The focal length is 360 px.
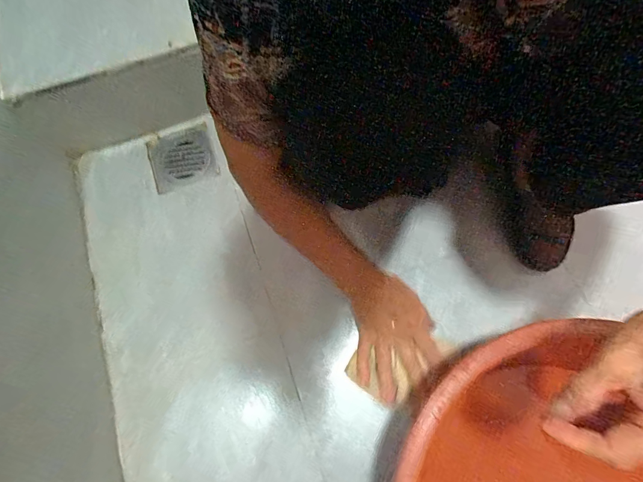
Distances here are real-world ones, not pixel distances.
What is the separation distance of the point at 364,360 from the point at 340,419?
7.5 centimetres

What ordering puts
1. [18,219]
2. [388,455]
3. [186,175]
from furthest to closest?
[186,175] > [18,219] > [388,455]

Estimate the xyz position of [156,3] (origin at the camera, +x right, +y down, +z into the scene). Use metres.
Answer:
(-0.319, -0.458, 0.700)

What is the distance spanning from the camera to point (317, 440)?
43.9cm

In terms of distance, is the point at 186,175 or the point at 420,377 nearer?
the point at 420,377

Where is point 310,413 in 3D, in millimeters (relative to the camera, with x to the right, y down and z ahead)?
(-14, 215, 452)

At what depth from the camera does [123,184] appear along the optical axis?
561 mm

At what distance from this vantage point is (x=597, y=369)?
0.241 metres

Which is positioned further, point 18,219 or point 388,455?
point 18,219

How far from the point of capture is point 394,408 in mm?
440

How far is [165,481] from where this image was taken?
0.428m

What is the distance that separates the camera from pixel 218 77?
24.1 centimetres

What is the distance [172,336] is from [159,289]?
70 mm

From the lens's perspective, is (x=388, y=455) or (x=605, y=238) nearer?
(x=388, y=455)

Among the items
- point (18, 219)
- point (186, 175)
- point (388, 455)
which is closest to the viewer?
point (388, 455)

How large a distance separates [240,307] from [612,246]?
51.8 cm

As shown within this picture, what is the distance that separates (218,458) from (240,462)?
0.027 metres

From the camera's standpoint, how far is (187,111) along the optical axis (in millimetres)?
682

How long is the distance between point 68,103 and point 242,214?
0.267 meters

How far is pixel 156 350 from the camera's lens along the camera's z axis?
479mm

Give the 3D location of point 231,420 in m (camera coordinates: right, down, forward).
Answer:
(-0.110, 0.222, 0.448)

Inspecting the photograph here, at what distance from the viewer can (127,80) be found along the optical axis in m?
0.573

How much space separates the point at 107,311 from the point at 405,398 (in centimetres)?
40.6
